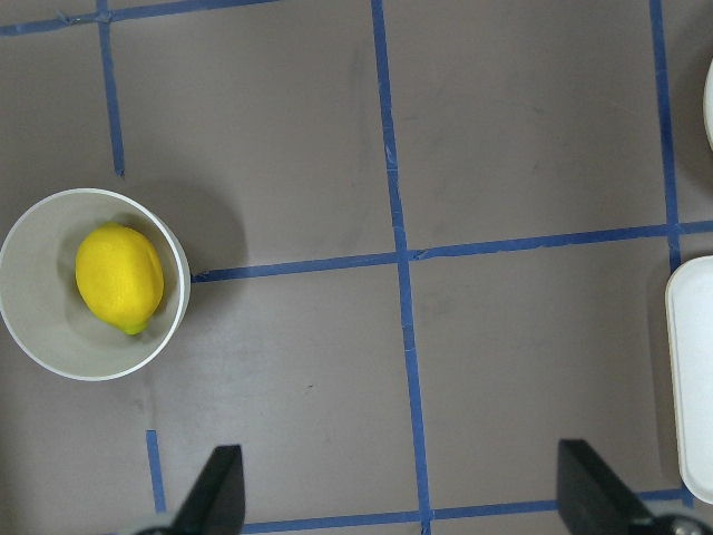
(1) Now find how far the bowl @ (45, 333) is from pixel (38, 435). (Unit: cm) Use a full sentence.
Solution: Measured point to point, pixel (38, 435) and the bowl @ (45, 333) are 12.3 centimetres apart.
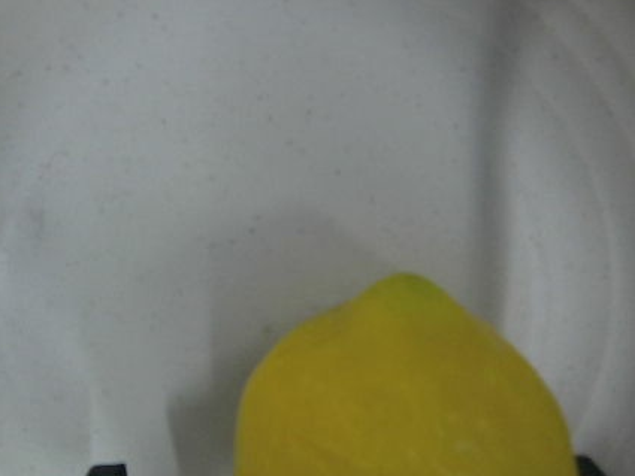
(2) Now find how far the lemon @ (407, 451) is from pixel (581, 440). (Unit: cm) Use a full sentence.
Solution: Measured point to point, pixel (581, 440) and the lemon @ (407, 451) are 7.5 centimetres apart.
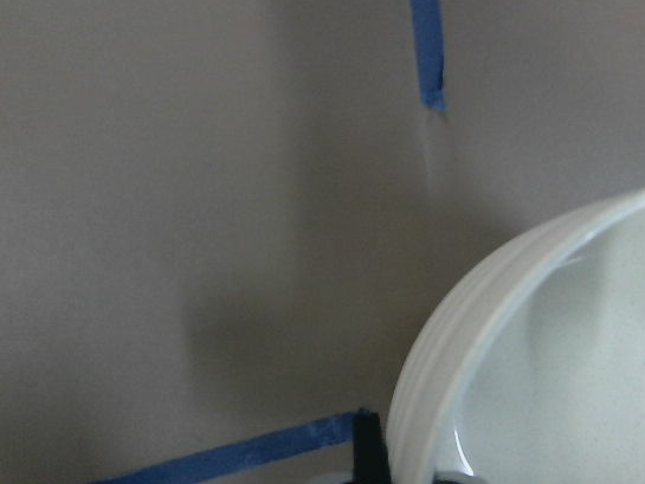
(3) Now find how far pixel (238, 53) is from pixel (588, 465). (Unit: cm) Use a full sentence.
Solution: Measured point to point, pixel (588, 465) and pixel (238, 53) are 17.5 centimetres apart.
